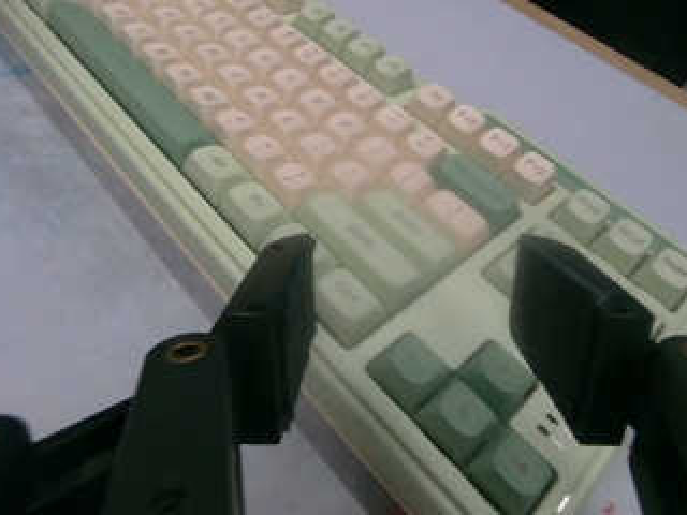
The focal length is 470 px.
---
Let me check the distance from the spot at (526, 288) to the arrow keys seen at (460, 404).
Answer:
Approx. 4.7 centimetres.
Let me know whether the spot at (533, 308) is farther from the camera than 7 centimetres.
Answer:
Yes.
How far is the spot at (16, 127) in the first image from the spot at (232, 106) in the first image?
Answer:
Approx. 9.4 centimetres.
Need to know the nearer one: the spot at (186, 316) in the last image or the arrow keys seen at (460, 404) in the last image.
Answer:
The arrow keys seen at (460, 404) in the last image.
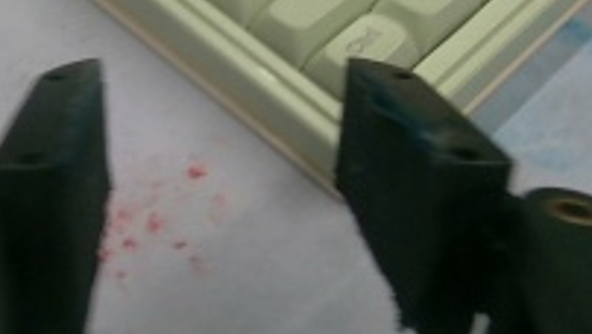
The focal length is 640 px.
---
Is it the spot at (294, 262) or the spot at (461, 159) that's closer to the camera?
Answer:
The spot at (461, 159).
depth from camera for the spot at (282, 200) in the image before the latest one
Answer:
Approx. 16.9 centimetres.
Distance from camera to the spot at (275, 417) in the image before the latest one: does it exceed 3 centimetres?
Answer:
Yes.
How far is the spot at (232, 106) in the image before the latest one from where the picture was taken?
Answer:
Approx. 19.5 centimetres.
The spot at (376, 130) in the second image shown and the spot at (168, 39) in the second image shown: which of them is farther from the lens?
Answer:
The spot at (168, 39) in the second image shown.
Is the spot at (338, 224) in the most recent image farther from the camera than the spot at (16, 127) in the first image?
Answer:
No.
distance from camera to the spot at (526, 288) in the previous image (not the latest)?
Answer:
Approx. 9.4 centimetres.
